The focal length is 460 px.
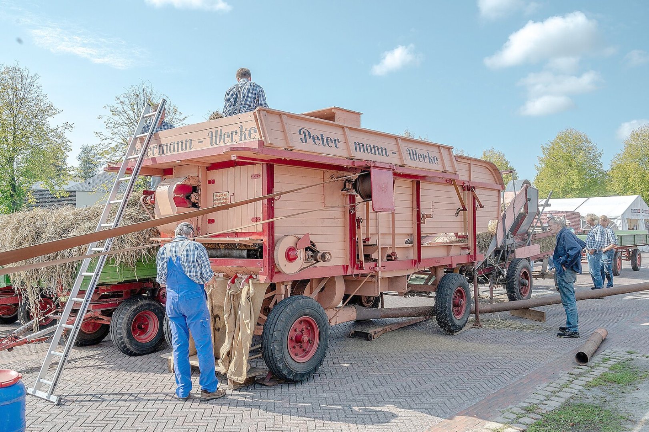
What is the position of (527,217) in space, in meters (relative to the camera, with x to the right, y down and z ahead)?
(5.13, 0.03, 11.70)

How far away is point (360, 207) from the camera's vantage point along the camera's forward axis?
6824 mm

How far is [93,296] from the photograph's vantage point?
6789 mm

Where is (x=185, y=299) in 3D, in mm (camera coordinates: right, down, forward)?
(-1486, 894, 4957)

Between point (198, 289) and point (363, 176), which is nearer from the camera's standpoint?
point (198, 289)

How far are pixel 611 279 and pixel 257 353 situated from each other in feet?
37.7

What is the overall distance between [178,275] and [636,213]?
30.6 meters

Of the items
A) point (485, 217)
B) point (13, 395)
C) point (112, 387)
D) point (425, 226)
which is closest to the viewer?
point (13, 395)

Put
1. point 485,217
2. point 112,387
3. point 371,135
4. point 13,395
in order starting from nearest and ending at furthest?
point 13,395, point 112,387, point 371,135, point 485,217

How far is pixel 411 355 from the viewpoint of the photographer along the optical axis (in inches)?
270

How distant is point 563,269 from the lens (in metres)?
7.84

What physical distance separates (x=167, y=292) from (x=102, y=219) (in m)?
1.33

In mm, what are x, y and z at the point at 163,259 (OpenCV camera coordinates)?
(-1766, 470, 5059)

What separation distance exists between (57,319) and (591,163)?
4337 cm

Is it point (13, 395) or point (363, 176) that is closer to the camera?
point (13, 395)

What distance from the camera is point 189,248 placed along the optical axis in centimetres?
497

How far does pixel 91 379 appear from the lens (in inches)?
225

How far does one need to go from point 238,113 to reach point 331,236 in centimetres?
227

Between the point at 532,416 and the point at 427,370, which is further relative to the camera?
the point at 427,370

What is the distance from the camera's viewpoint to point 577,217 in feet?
75.0

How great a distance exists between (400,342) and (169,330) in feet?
12.0

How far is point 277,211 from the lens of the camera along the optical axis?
219 inches

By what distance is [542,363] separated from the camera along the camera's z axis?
6.33 meters
